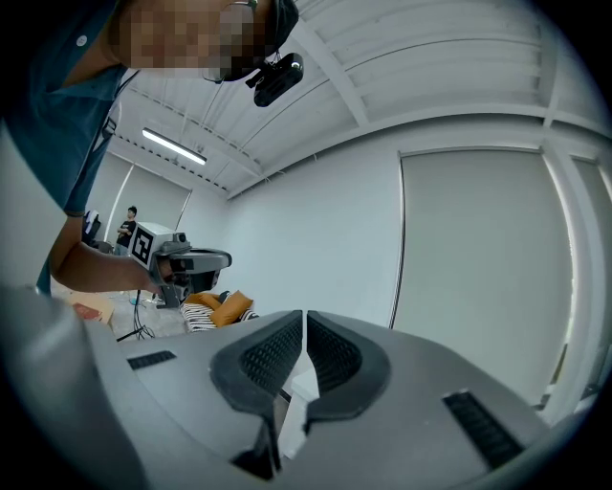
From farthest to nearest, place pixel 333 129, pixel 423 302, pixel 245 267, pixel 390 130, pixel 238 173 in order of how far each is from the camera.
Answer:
pixel 238 173
pixel 245 267
pixel 333 129
pixel 390 130
pixel 423 302

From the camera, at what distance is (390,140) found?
1.07m

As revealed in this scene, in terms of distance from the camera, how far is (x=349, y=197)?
3.924ft

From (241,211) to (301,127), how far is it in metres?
1.98

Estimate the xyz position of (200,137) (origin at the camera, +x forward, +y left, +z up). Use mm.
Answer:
(1474, 1517, 1466)

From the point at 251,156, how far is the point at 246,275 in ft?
6.08

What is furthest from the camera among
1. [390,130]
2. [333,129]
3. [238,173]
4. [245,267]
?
[238,173]

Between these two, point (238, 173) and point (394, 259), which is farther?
point (238, 173)

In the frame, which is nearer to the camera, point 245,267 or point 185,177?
point 245,267

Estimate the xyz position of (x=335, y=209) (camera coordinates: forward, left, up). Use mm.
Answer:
(1260, -243, 290)

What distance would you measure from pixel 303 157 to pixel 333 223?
3.422ft

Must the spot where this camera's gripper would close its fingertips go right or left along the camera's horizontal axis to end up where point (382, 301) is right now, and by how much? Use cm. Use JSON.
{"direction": "right", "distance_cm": 46.7}

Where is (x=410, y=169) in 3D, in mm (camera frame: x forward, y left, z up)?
(1039, -909, 635)

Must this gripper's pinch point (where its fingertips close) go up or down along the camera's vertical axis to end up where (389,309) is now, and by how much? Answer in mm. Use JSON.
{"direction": "down", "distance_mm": 358}

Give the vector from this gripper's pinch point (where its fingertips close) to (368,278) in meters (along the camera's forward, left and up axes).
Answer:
(0.787, -0.407, -0.195)

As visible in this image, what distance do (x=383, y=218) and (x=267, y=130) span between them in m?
1.72

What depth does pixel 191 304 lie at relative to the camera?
5.268 ft

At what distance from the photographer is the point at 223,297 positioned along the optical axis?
194.9cm

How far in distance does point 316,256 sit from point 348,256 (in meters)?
0.29

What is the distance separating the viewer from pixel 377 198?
1025mm

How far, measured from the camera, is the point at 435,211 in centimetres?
84.8

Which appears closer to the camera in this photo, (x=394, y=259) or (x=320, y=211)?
(x=394, y=259)

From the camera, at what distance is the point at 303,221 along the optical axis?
58.04 inches

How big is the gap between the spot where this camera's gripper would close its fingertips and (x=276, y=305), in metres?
1.43

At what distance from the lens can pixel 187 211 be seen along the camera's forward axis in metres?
2.84

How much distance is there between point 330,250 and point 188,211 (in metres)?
3.59

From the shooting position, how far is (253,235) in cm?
206.8
